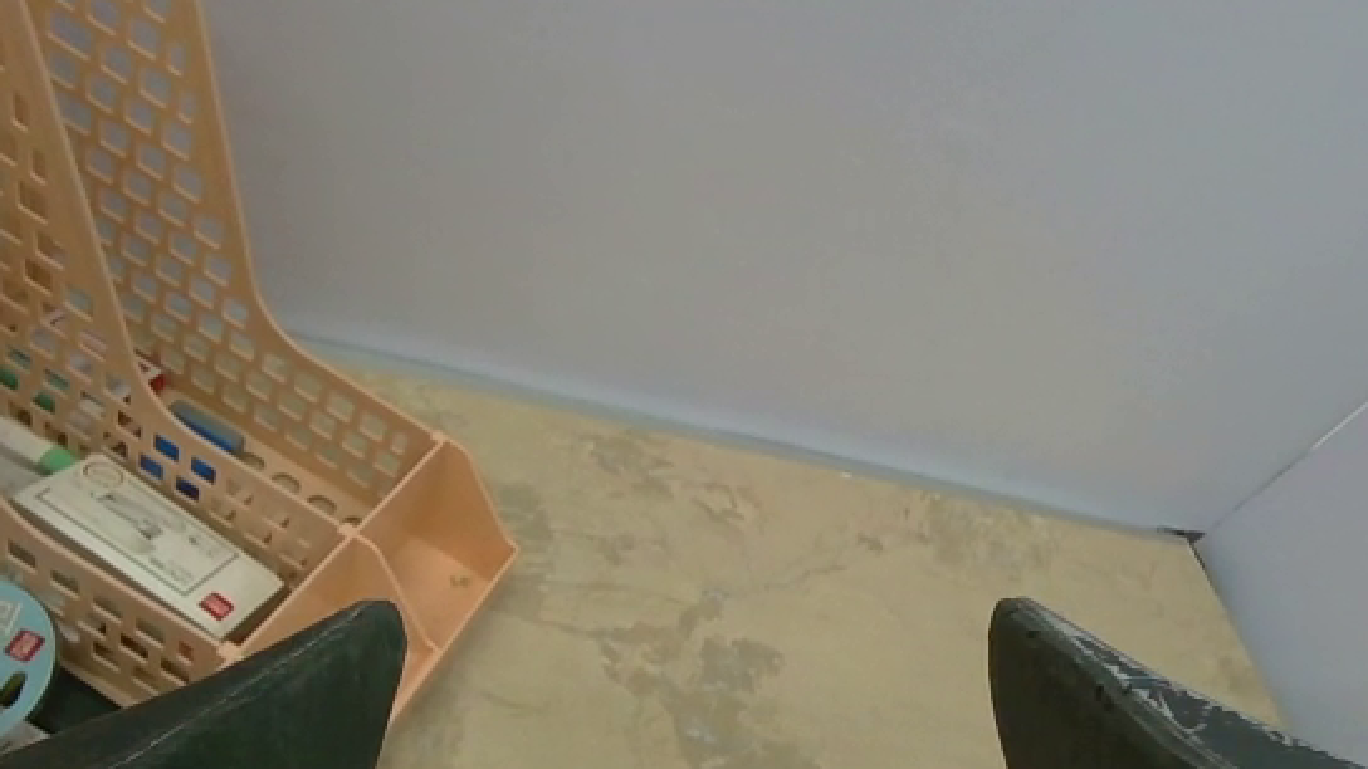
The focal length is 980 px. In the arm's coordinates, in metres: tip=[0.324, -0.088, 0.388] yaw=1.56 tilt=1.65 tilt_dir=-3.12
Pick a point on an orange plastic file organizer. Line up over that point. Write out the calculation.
Orange plastic file organizer: pixel (89, 247)
Going straight down, the gripper lands: below the image
Gap right in the image: about -0.200 m
Gap up in the image: about 0.265 m
Image right, in the arm's axes = (cos(yaw), sin(yaw)) = (cos(1.56), sin(1.56)) = (0.011, 1.000)
Image up, in the arm's axes = (-sin(yaw), cos(yaw)) = (-1.000, 0.011)
Move = gap right * image right + gap up * image up = -0.200 * (0.011, 1.000) + 0.265 * (-1.000, 0.011) = (-0.267, -0.197) m
Goal = tip + move = (0.324, -0.088) + (-0.267, -0.197) = (0.057, -0.285) m
Length of the move = sqrt((-0.267)^2 + (-0.197)^2) = 0.332 m
Lined up before moving (within 0.02 m)? 0.332 >= 0.02, so no
